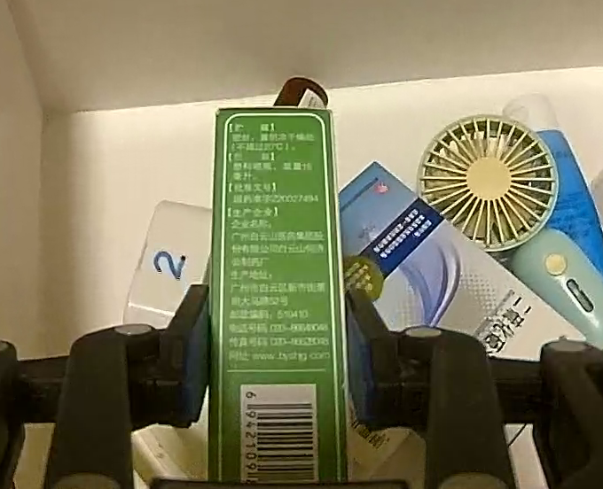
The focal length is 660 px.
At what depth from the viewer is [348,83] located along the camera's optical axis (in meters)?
0.344

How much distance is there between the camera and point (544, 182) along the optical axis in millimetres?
275

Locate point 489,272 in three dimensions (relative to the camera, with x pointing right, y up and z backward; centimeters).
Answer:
(7.5, -1.2, -26.0)

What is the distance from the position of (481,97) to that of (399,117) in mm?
53

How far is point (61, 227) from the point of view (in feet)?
0.959

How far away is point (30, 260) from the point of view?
0.258 m

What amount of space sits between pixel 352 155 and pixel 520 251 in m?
0.102

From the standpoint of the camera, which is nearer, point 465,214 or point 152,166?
point 465,214

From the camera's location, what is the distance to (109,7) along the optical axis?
0.263 m

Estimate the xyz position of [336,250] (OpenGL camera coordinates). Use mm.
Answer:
(8, -1, -149)

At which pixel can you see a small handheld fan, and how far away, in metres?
(511, 217), 0.273 metres

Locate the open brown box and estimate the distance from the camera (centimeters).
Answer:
(5, 40), 24.3 centimeters

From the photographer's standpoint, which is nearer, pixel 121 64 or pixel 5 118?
pixel 5 118

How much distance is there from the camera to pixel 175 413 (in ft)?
0.359

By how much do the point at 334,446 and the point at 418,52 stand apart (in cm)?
24.8

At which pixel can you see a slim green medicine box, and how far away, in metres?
[280, 279], 0.145 metres

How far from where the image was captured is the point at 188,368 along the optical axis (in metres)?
0.114

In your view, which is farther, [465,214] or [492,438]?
[465,214]

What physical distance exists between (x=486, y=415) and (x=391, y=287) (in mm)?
172

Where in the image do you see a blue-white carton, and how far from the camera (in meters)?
[431,270], 0.258 meters

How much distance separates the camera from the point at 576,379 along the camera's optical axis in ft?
0.287
